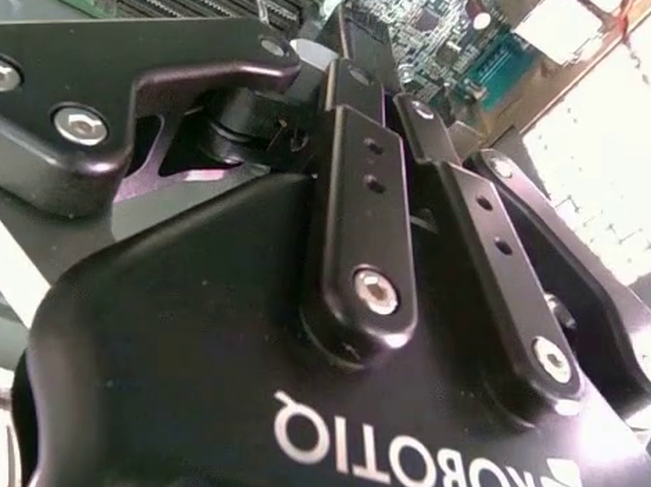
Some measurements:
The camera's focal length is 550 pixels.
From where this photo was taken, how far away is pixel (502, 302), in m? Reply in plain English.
Measured from the camera, pixel (502, 302) is 0.076 metres away.
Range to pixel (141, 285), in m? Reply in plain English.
In this image, the depth of pixel (141, 285) is roughly 0.059 metres.
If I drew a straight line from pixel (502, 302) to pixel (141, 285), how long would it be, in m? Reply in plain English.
distance from pixel (502, 302) to pixel (141, 285) is roughly 0.047 metres
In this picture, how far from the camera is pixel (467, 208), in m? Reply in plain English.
The distance from the camera to pixel (467, 208) is 0.091 metres.
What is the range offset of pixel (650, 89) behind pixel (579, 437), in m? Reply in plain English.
The range offset of pixel (650, 89) beyond pixel (579, 437) is 0.089 metres.
